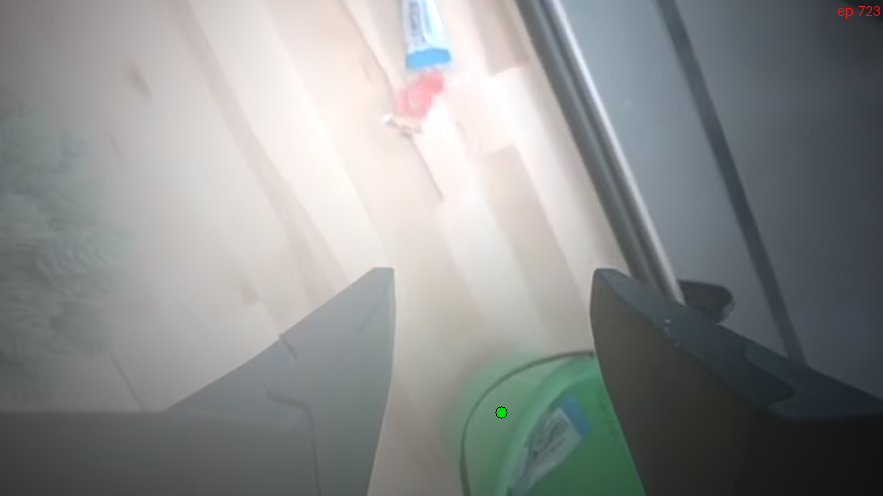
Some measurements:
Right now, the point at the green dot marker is 0.208m from the gripper tips.
